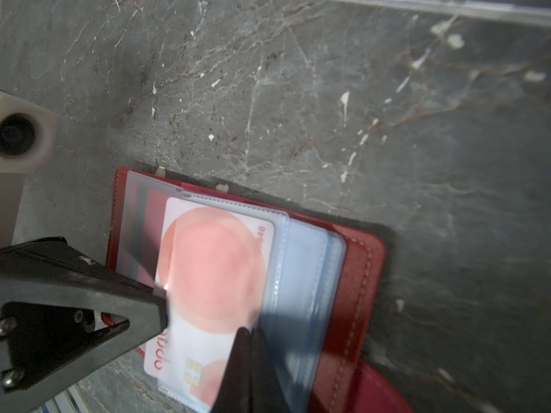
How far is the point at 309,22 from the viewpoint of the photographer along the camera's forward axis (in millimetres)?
95

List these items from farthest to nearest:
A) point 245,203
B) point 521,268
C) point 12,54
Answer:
1. point 12,54
2. point 245,203
3. point 521,268

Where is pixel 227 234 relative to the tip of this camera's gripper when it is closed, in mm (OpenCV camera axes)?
(-9, -40, 3)

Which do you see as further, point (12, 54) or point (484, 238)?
point (12, 54)

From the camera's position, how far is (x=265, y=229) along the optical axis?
91 millimetres

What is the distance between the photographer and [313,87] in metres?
0.094

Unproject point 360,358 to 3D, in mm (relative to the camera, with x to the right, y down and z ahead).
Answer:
(28, 49, 83)

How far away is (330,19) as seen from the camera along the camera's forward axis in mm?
91

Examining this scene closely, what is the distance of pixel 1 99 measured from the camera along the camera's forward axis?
0.282 ft

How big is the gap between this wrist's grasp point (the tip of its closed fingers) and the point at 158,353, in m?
0.053

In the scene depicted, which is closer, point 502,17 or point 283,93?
point 502,17

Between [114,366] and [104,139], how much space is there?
0.160 m

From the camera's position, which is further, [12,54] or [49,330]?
[12,54]

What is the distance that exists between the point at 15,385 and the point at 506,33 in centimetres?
21.0

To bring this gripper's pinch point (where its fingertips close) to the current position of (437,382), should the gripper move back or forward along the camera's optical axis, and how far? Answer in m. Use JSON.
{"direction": "back", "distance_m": 0.017}

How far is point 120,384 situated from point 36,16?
387mm

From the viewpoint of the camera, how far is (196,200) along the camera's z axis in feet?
0.345

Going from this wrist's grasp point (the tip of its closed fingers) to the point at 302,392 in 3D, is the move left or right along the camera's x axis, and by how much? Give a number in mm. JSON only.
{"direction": "right", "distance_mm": 21}

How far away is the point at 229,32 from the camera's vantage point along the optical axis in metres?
0.113

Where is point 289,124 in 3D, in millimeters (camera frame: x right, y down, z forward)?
(5, -32, 99)

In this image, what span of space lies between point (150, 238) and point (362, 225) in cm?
11.0

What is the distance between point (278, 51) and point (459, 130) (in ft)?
0.237

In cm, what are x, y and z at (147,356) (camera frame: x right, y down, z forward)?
(-6.6, 7.2, 11.2)

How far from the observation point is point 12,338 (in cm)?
8.7

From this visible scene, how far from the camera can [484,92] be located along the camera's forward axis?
7.2 centimetres

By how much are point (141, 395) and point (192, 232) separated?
4.86 inches

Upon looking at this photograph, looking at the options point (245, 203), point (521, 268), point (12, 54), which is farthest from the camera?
point (12, 54)
